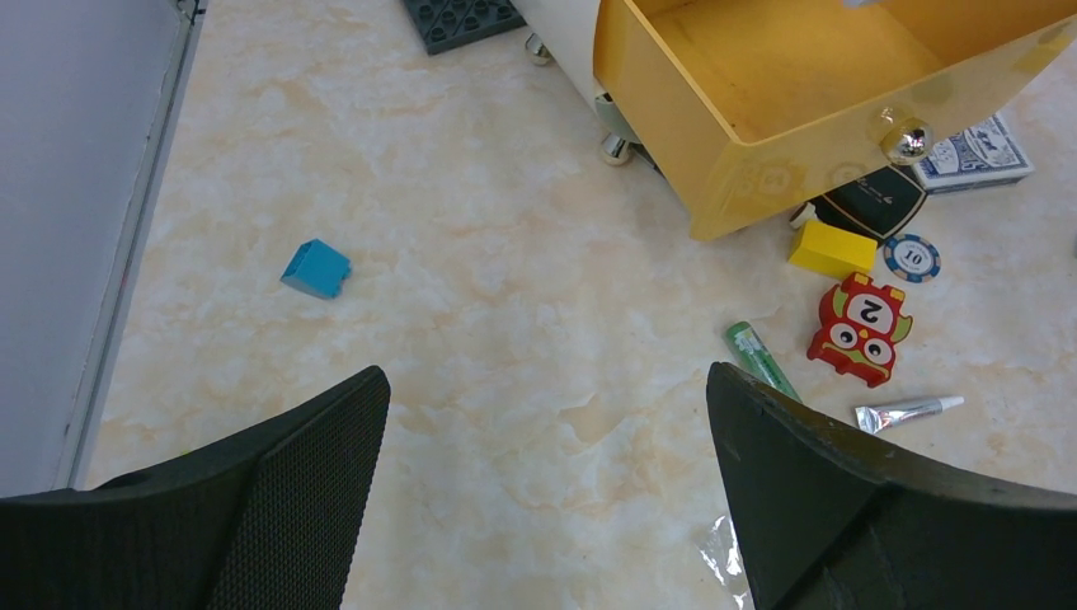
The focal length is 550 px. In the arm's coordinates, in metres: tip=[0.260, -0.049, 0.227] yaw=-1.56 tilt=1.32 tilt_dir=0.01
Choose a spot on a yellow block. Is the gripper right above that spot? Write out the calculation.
Yellow block: pixel (832, 253)
Where the gripper would land: (551, 486)
Gap right in the picture ≈ 0.197 m
Gap up in the picture ≈ 0.150 m
Picture right, in the arm's axes = (cos(yaw), sin(yaw)) = (cos(-1.56), sin(-1.56)) = (0.011, -1.000)
Picture up, in the arm's axes = (-sin(yaw), cos(yaw)) = (1.000, 0.011)
Move = gap right * picture right + gap up * picture up = 0.197 * (0.011, -1.000) + 0.150 * (1.000, 0.011) = (0.152, -0.195) m
New position = tip + move = (0.260, -0.049) + (0.152, -0.195) = (0.412, -0.244) m
Distance to move = sqrt(0.152^2 + (-0.195)^2) = 0.247 m
Lined up (within 0.02 m)? 0.247 >= 0.02, so no
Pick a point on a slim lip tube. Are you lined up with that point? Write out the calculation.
Slim lip tube: pixel (884, 416)
Where the gripper would land: (551, 486)
Gap right in the picture ≈ 0.214 m
Gap up in the picture ≈ 0.040 m
Picture right, in the arm's axes = (cos(yaw), sin(yaw)) = (cos(-1.56), sin(-1.56)) = (0.011, -1.000)
Picture up, in the arm's axes = (-sin(yaw), cos(yaw)) = (1.000, 0.011)
Move = gap right * picture right + gap up * picture up = 0.214 * (0.011, -1.000) + 0.040 * (1.000, 0.011) = (0.042, -0.214) m
New position = tip + move = (0.260, -0.049) + (0.042, -0.214) = (0.302, -0.263) m
Distance to move = sqrt(0.042^2 + (-0.214)^2) = 0.218 m
Lined up (within 0.02 m)? 0.218 >= 0.02, so no
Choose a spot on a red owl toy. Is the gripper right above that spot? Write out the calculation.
Red owl toy: pixel (865, 324)
Where the gripper would land: (551, 486)
Gap right in the picture ≈ 0.211 m
Gap up in the picture ≈ 0.099 m
Picture right, in the arm's axes = (cos(yaw), sin(yaw)) = (cos(-1.56), sin(-1.56)) = (0.011, -1.000)
Picture up, in the arm's axes = (-sin(yaw), cos(yaw)) = (1.000, 0.011)
Move = gap right * picture right + gap up * picture up = 0.211 * (0.011, -1.000) + 0.099 * (1.000, 0.011) = (0.101, -0.210) m
New position = tip + move = (0.260, -0.049) + (0.101, -0.210) = (0.361, -0.259) m
Distance to move = sqrt(0.101^2 + (-0.210)^2) = 0.233 m
Lined up (within 0.02 m)? 0.233 >= 0.02, so no
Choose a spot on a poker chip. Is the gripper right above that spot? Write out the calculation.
Poker chip: pixel (913, 261)
Where the gripper would land: (551, 486)
Gap right in the picture ≈ 0.268 m
Gap up in the picture ≈ 0.155 m
Picture right, in the arm's axes = (cos(yaw), sin(yaw)) = (cos(-1.56), sin(-1.56)) = (0.011, -1.000)
Picture up, in the arm's axes = (-sin(yaw), cos(yaw)) = (1.000, 0.011)
Move = gap right * picture right + gap up * picture up = 0.268 * (0.011, -1.000) + 0.155 * (1.000, 0.011) = (0.158, -0.266) m
New position = tip + move = (0.260, -0.049) + (0.158, -0.266) = (0.418, -0.315) m
Distance to move = sqrt(0.158^2 + (-0.266)^2) = 0.309 m
Lined up (within 0.02 m)? 0.309 >= 0.02, so no
